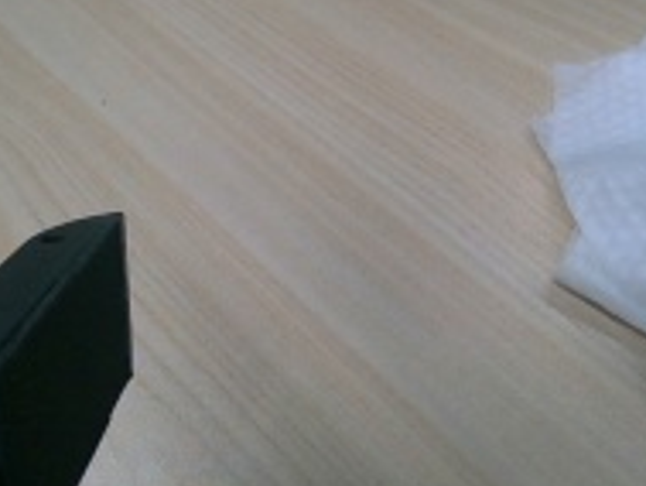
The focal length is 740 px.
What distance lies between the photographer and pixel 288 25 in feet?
0.627

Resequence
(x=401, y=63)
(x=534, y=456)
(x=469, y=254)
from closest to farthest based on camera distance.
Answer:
(x=534, y=456)
(x=469, y=254)
(x=401, y=63)

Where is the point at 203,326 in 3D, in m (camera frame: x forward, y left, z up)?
(0.149, 0.024, -0.017)

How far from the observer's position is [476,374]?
138mm

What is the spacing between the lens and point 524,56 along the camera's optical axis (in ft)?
0.582

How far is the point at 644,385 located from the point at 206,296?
0.084 meters

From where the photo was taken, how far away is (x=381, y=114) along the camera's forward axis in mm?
172

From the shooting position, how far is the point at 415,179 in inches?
6.38

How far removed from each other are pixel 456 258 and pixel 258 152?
0.170 feet

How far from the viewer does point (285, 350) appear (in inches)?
5.67

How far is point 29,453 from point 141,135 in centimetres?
11.8

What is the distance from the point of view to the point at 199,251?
0.517 ft

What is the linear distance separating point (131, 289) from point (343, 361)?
47 mm

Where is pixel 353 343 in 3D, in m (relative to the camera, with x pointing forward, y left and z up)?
(0.144, -0.006, -0.019)

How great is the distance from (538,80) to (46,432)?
0.139 metres

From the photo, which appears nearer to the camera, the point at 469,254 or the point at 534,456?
the point at 534,456

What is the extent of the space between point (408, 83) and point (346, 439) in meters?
0.086

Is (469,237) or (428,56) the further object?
(428,56)

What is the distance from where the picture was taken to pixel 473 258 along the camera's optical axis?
15.1 cm

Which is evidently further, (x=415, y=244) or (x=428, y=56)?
(x=428, y=56)

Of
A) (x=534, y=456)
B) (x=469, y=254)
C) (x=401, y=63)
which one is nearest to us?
(x=534, y=456)

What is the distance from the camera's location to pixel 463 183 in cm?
16.0

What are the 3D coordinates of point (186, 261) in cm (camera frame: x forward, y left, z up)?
(15.6, 2.9, -0.4)
